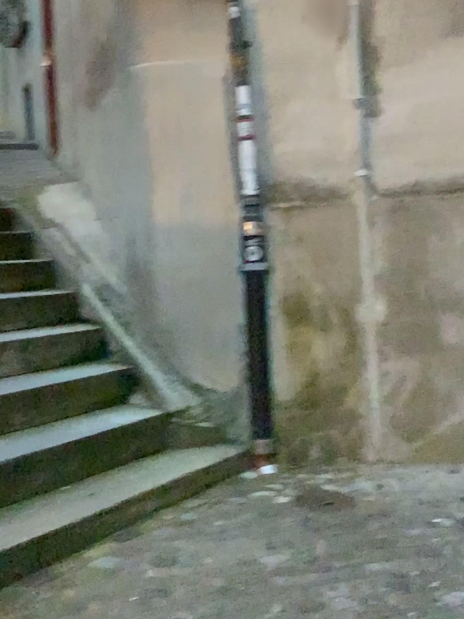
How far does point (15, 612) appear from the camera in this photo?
8.33ft

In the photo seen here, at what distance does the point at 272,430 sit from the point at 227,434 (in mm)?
220

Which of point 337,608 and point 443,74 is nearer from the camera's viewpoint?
point 337,608

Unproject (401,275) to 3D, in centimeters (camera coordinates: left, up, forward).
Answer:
(-83, 17, 392)

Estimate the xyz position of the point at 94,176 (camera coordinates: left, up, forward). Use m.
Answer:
(0.81, 0.79, 4.75)

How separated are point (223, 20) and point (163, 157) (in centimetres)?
77

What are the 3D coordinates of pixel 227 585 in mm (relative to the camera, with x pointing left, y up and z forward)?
(13, -885, 2676)

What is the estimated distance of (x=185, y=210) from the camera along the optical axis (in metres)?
4.01

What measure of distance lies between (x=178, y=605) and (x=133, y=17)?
2.86m

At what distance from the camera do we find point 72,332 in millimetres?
4391

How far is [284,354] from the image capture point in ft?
12.9

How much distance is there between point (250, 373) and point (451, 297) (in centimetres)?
105

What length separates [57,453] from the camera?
11.4 ft

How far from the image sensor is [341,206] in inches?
156

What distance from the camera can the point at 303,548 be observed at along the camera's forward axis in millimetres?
2934

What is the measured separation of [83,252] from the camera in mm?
4781

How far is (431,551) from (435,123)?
212 cm

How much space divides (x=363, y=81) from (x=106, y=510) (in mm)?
2374

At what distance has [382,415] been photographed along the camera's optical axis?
3886mm
